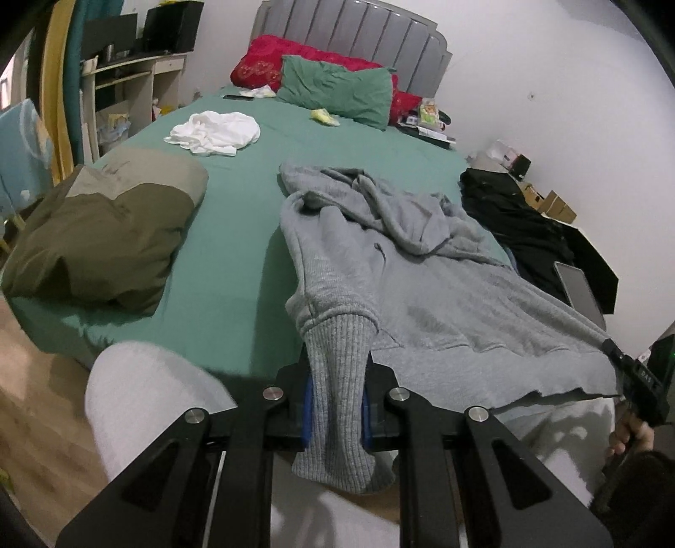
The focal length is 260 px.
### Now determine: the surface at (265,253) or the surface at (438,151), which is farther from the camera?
surface at (438,151)

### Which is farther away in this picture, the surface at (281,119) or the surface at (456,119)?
surface at (456,119)

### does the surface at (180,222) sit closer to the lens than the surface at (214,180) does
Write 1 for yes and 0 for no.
1

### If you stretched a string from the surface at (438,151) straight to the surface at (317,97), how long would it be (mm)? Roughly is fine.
675

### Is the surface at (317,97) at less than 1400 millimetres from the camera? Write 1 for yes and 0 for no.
1

